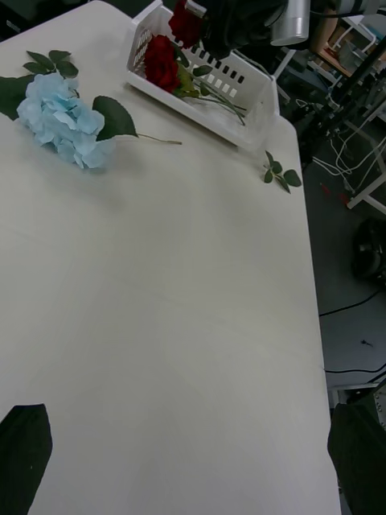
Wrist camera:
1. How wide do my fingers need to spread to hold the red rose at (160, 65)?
2.9 in
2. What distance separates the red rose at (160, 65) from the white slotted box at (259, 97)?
12.6 in
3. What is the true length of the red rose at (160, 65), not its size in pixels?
5.0 in
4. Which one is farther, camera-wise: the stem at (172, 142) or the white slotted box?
The white slotted box
